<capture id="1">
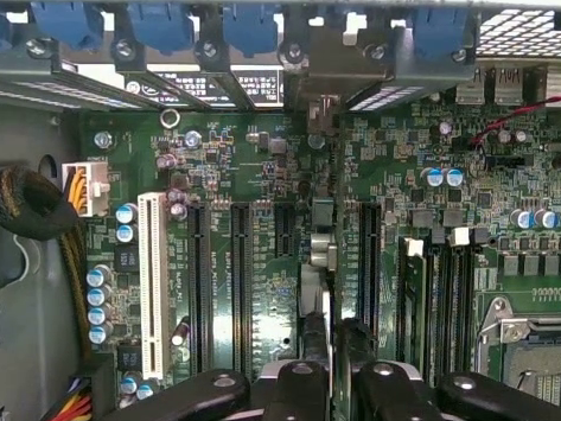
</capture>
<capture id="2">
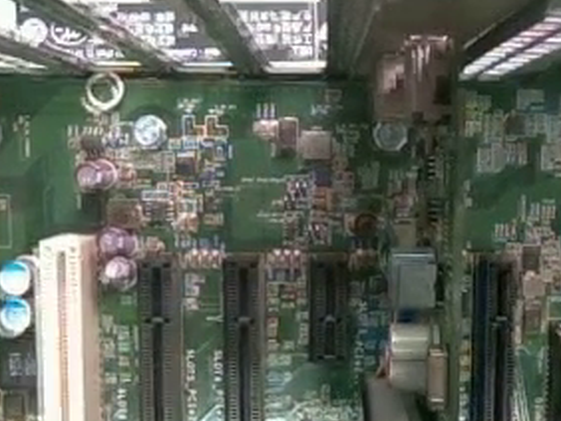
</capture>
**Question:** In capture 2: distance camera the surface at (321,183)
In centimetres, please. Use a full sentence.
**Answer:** The estimated depth of the surface at (321,183) from the camera is 19.3 cm.

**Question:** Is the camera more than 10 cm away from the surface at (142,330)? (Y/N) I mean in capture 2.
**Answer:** Y.

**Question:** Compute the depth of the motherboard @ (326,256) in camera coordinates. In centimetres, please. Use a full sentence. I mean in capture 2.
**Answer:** From the lens, the motherboard @ (326,256) is about 19.2 cm away.

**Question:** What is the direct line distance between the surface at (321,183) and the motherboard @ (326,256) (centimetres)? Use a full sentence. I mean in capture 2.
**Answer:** The straight-line distance between the surface at (321,183) and the motherboard @ (326,256) is 1.8 cm.

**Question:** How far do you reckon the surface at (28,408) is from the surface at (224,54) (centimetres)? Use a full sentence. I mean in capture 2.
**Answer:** Between the surface at (28,408) and the surface at (224,54), the distance is 10.3 cm.

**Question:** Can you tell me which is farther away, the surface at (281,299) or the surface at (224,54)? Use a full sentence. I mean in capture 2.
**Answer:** Between the surface at (281,299) and the surface at (224,54), the one lying at greater depth is the surface at (281,299).

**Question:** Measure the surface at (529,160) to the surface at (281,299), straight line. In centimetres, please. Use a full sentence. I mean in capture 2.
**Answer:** Taking depth into account, the surface at (529,160) and the surface at (281,299) are 7.1 cm apart.

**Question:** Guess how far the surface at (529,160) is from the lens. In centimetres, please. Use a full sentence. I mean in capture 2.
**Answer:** The surface at (529,160) appears at a camera distance of 18.9 cm.

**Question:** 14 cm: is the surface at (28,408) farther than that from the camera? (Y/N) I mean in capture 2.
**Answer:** Y.

